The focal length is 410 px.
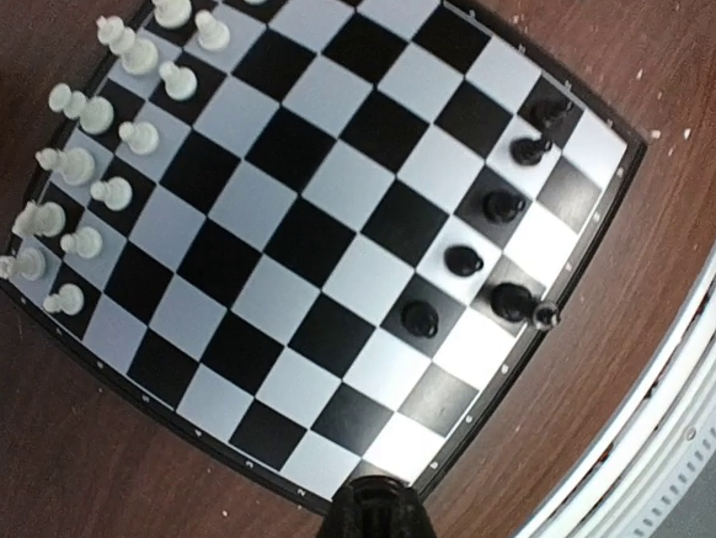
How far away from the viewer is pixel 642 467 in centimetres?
22.5

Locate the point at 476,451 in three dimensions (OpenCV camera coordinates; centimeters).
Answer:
(6.9, 10.6, 21.8)

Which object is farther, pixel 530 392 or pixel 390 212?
pixel 530 392

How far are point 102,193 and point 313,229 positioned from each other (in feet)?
0.331

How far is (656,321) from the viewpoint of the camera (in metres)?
0.218

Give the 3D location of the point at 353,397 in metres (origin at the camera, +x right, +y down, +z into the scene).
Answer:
(-0.002, 0.062, 0.195)

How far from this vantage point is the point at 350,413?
196mm

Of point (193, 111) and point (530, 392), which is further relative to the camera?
point (530, 392)

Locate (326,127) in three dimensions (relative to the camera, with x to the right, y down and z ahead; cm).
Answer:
(-1.5, -6.6, 18.6)

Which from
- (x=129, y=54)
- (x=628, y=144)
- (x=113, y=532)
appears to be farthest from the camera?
(x=113, y=532)

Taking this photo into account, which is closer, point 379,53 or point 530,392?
point 379,53

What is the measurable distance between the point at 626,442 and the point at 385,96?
263mm

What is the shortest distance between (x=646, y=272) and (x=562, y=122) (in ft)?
0.362

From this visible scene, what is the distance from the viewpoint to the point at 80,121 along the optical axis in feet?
0.566

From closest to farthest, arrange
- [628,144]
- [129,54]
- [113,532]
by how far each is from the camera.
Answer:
[129,54] → [628,144] → [113,532]

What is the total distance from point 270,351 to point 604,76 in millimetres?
250

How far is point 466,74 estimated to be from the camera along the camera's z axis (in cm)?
18.7

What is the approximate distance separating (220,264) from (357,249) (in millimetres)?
65

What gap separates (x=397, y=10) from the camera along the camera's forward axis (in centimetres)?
18.3

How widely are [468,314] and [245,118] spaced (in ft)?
0.466

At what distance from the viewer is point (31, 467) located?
8.18 inches

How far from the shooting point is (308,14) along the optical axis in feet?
0.594

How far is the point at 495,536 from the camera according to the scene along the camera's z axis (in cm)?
22.4
